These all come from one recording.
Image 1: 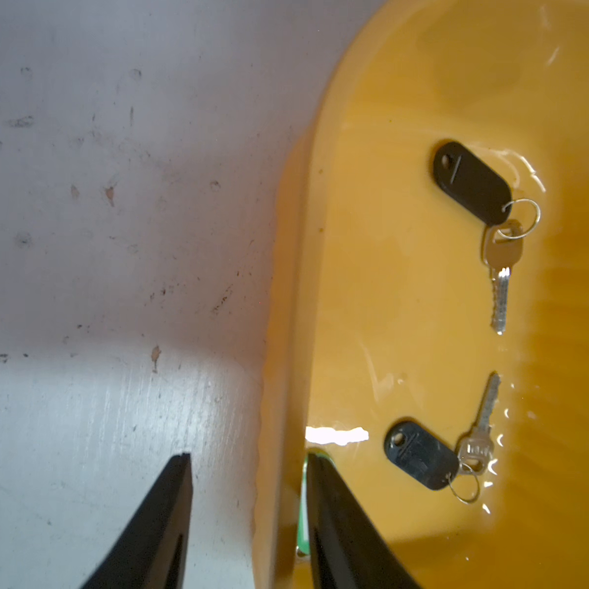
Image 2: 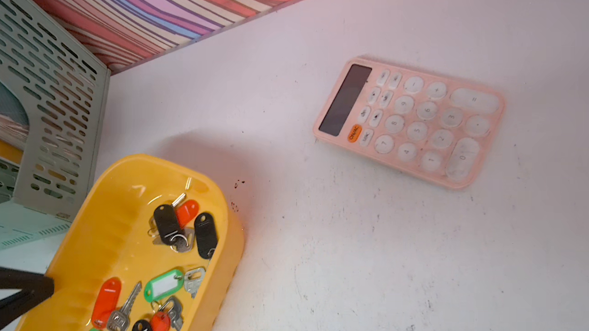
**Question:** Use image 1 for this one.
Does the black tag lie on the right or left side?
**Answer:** Right

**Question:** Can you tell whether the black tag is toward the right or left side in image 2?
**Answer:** Left

